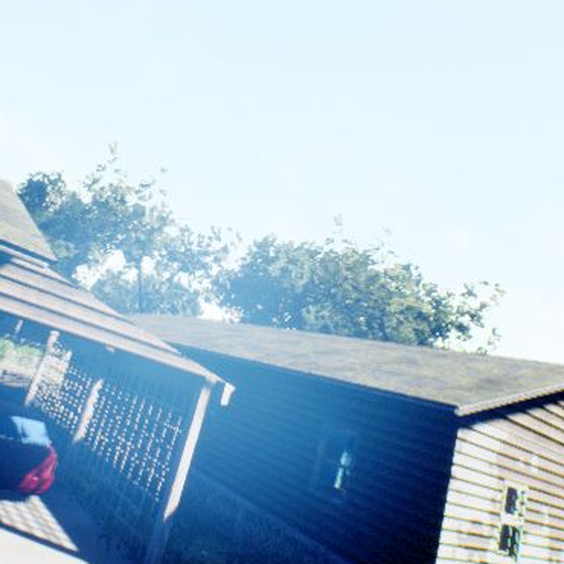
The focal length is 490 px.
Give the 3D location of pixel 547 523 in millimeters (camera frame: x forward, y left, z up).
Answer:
(12721, -5880, -5479)

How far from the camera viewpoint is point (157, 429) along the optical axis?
1680cm

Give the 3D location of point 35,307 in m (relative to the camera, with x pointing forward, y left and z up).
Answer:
(7.02, 3.81, -0.40)

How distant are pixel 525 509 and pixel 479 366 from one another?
3163mm

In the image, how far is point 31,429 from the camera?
35.0ft

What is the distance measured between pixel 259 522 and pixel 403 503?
4055mm

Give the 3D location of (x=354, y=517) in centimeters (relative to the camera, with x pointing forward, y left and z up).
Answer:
(1090, -138, -489)

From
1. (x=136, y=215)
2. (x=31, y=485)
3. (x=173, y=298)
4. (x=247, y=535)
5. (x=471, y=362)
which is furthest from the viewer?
(x=173, y=298)

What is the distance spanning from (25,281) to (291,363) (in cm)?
712

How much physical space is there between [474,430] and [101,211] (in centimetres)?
4460

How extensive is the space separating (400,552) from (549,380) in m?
4.91

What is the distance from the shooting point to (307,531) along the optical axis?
11.5 metres

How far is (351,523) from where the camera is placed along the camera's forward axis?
429 inches

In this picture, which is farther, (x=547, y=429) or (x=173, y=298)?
(x=173, y=298)

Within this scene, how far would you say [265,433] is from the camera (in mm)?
13359

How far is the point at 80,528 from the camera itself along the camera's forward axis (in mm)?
9889

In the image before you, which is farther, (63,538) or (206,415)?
(206,415)

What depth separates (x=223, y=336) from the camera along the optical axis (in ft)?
59.0

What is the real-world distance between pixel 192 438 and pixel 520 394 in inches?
251

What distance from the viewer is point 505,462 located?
11381mm

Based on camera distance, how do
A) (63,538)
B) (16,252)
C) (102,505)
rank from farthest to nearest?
1. (102,505)
2. (63,538)
3. (16,252)

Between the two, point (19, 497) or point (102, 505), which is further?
point (102, 505)

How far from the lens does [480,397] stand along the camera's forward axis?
9625mm
